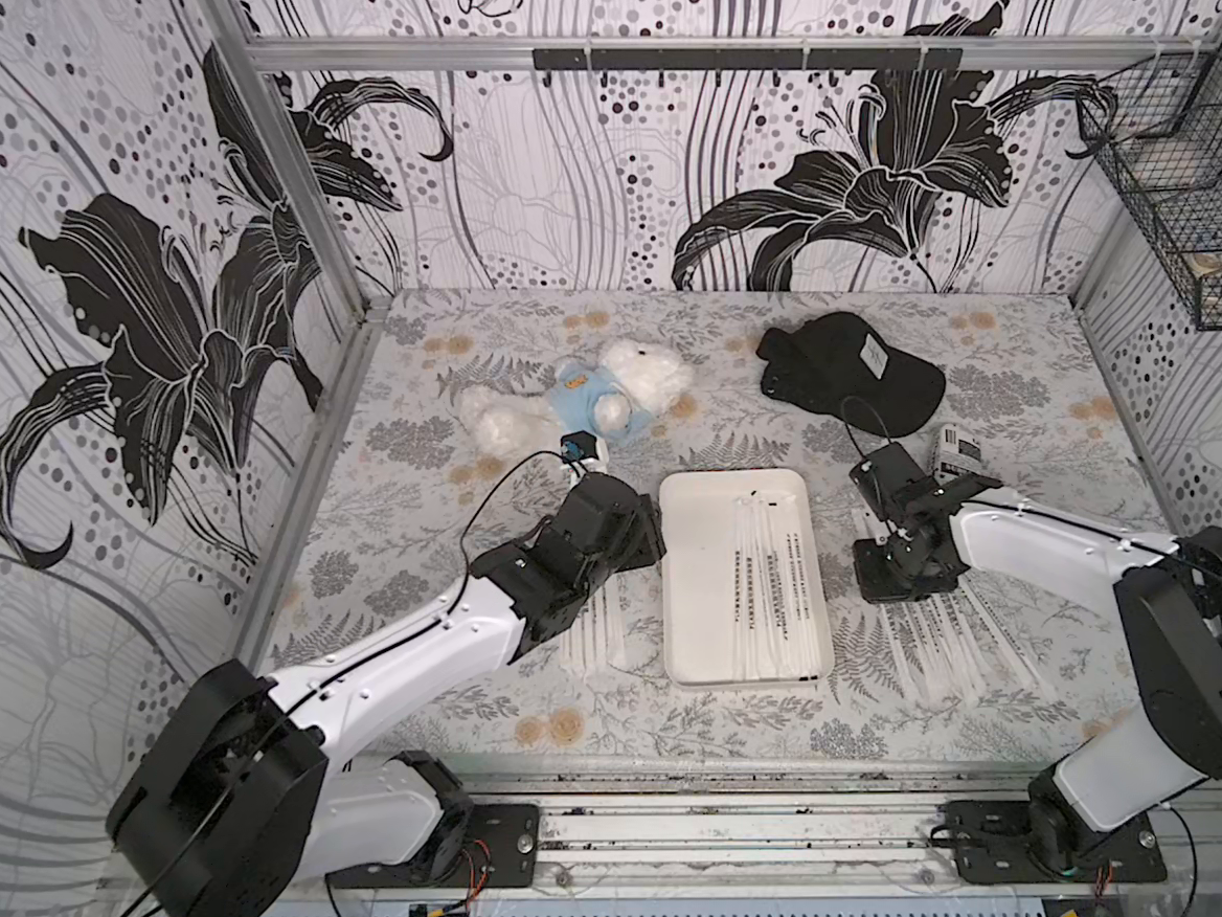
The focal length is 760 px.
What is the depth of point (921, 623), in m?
0.894
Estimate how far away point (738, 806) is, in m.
0.785
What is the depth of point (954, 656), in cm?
86.4
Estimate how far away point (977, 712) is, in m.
0.835
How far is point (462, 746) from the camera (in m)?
0.819
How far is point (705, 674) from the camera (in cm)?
85.8
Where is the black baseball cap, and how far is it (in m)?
(838, 365), 1.074 m
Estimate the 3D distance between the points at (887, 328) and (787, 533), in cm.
40.9
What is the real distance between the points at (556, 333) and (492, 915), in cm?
74.9
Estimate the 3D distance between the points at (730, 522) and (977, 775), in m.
0.384
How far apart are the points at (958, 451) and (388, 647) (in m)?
0.762
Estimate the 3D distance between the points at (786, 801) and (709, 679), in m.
0.141
